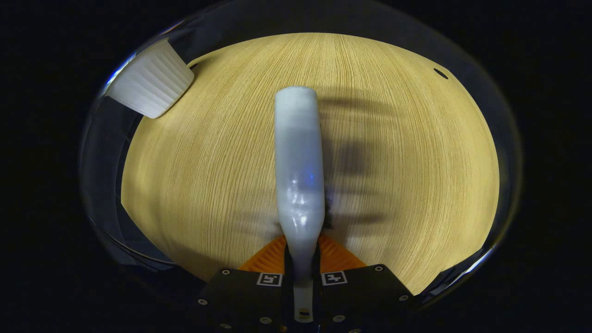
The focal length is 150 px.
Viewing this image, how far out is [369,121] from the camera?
0.497 feet

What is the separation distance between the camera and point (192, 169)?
0.563ft

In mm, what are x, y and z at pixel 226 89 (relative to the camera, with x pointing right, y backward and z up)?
(-119, -194, 155)

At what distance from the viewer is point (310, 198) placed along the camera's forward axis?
104 millimetres

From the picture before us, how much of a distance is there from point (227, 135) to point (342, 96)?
0.159 m

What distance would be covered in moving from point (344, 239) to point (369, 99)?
19.5cm

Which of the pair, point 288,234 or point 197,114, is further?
point 197,114

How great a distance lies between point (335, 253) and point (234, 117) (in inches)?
8.15

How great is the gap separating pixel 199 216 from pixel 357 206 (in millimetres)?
194

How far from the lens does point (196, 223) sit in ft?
0.515

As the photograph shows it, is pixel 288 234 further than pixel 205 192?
No

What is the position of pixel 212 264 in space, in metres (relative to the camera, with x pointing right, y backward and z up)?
(-0.121, -0.143, -0.153)

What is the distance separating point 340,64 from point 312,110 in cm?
15.9

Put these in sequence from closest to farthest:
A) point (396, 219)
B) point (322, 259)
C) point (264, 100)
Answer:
point (322, 259), point (396, 219), point (264, 100)

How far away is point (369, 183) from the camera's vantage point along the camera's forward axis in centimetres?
14.0

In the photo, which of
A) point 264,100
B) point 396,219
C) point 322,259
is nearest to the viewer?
point 322,259

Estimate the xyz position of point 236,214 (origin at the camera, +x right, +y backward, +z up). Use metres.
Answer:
(-0.069, -0.152, -0.057)

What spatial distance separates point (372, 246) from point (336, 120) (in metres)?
0.165

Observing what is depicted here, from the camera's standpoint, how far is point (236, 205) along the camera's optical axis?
0.154 m

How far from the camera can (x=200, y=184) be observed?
0.165m

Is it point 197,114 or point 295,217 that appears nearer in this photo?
point 295,217

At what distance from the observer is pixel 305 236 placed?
0.099 meters

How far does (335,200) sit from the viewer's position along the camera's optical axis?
142 millimetres
